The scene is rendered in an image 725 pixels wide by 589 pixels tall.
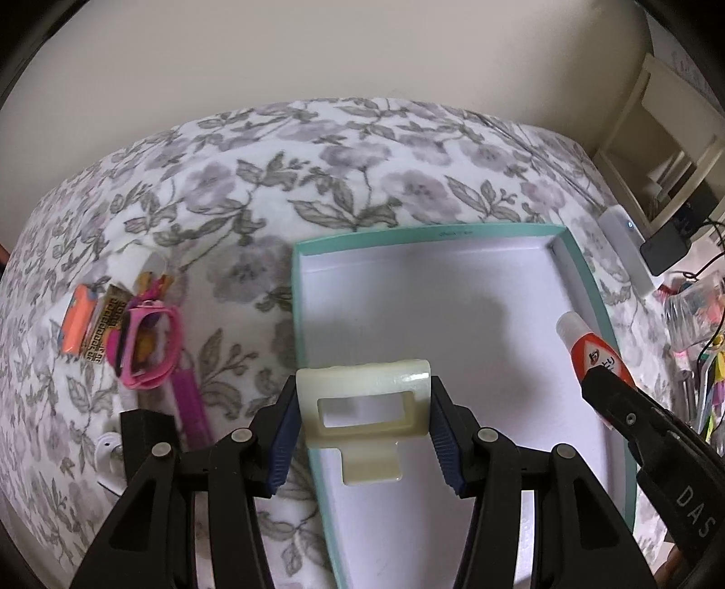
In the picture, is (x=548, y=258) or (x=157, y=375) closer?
(x=157, y=375)

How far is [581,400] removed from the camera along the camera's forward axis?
0.159 meters

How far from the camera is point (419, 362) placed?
10.1 centimetres

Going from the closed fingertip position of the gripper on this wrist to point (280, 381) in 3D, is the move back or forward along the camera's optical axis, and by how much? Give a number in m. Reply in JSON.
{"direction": "forward", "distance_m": 0.038}

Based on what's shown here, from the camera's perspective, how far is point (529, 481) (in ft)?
0.199

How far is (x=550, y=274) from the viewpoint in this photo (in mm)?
201

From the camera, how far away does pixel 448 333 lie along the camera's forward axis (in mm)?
179

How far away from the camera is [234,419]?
15.7 centimetres

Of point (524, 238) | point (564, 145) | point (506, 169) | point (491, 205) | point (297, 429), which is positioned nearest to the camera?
point (297, 429)

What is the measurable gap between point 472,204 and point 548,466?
0.748ft

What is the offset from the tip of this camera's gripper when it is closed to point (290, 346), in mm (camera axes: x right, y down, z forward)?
(-46, -12, 47)

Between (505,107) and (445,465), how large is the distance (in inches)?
18.91

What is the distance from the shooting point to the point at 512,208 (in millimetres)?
232

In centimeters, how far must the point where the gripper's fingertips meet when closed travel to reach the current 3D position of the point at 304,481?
7.8

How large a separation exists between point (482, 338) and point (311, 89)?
1.262 feet

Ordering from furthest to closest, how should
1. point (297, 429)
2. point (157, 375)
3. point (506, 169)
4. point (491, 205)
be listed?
1. point (506, 169)
2. point (491, 205)
3. point (157, 375)
4. point (297, 429)

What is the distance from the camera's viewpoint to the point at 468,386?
0.166m

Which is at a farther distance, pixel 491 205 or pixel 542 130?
pixel 542 130

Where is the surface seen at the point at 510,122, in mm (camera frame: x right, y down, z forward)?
(230, -292, 310)

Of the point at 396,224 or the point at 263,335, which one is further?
the point at 396,224

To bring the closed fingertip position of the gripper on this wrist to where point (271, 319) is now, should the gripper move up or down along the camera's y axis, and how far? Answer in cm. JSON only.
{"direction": "up", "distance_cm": 2.9}

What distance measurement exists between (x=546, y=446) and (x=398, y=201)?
22.8 centimetres

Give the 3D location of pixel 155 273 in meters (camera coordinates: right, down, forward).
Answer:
(-0.171, -0.032, 0.184)

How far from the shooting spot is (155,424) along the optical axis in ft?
0.419

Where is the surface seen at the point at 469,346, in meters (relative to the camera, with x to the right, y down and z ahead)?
(0.073, 0.023, 0.176)

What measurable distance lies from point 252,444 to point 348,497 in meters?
0.100

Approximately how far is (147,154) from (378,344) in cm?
43.6
